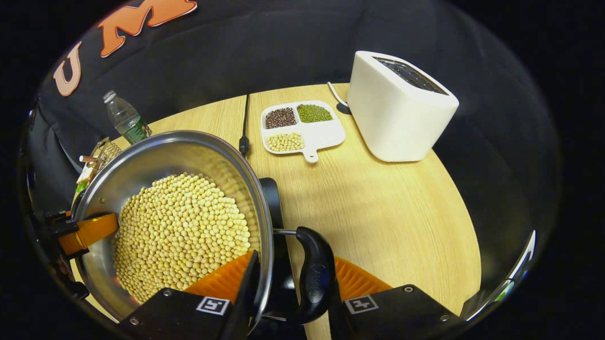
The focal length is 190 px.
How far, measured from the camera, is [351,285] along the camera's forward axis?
0.08 metres

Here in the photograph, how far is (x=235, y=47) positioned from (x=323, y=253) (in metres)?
0.52

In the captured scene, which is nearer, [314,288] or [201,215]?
[314,288]

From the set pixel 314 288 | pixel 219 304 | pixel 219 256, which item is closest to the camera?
pixel 219 304

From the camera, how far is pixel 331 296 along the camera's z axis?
0.08m

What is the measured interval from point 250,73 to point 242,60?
5.3 centimetres

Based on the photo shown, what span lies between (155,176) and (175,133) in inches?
2.93

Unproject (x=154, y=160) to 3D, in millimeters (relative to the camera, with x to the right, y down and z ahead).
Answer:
(-175, -16, 161)

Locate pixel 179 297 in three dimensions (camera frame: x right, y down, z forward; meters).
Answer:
(-0.058, 0.071, 0.050)

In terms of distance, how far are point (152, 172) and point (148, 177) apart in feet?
0.04

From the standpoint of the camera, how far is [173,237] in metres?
0.14

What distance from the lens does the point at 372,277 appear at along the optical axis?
0.293 feet

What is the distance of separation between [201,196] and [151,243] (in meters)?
0.09

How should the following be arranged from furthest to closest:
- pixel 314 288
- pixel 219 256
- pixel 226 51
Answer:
pixel 226 51
pixel 219 256
pixel 314 288

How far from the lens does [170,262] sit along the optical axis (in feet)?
0.41

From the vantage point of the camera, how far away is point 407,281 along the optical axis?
0.670 ft

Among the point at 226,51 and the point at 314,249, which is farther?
the point at 226,51

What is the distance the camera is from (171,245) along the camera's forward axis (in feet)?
0.45

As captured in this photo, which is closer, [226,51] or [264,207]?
[264,207]

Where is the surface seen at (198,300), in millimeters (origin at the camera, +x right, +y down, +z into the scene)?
(-48, 71, 53)

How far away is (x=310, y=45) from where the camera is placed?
1.221 ft

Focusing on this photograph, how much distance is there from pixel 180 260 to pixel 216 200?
0.09 meters

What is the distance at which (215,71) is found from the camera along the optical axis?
386 mm
